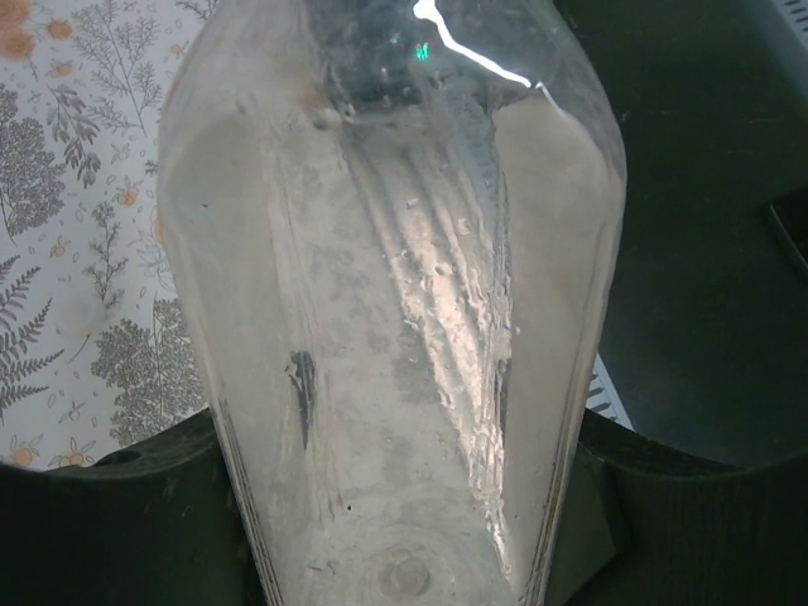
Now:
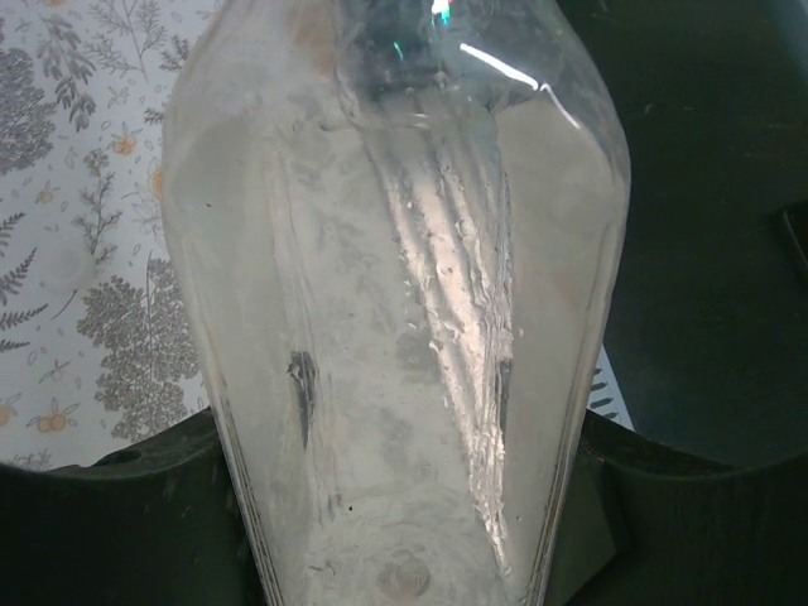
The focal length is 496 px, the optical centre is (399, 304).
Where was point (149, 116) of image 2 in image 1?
[149, 168]
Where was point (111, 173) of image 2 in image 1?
[117, 223]
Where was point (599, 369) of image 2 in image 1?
[596, 374]
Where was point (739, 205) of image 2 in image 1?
[725, 202]
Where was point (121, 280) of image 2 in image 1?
[130, 322]
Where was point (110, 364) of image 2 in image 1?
[122, 402]
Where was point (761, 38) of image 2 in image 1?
[734, 38]
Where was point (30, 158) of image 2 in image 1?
[44, 216]
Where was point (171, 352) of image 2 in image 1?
[178, 387]
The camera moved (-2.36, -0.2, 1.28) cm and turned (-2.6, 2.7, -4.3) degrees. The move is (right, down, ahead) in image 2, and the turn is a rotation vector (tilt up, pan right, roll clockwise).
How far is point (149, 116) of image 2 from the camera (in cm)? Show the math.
Match in image 1: (149, 168)
Lens distortion: small
With the camera's turn undone = (149, 168) rotated by (2.6, -2.7, 4.3) degrees = (127, 120)
Shift in x = 127 - 149 = -22 px
Pixels from centre = 127 - 399 = -272 px
Depth = (focal length * move right - pixels from centre * move ahead) / shift = (496 * (-2.36) - (-272) * 1.28) / (-22) = (-1170.56 - (-348.16)) / (-22) = -822.4 / (-22) = 37.4 cm
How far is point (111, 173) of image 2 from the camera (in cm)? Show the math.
Match in image 1: (117, 223)
Lens distortion: small
With the camera's turn undone = (117, 223) rotated by (2.6, -2.7, 4.3) degrees = (90, 174)
Shift in x = 90 - 111 = -21 px
Pixels from centre = 90 - 399 = -309 px
Depth = (focal length * move right - pixels from centre * move ahead) / shift = (496 * (-2.36) - (-309) * 1.28) / (-21) = (-1170.56 - (-395.52)) / (-21) = -775.04 / (-21) = 36.9 cm
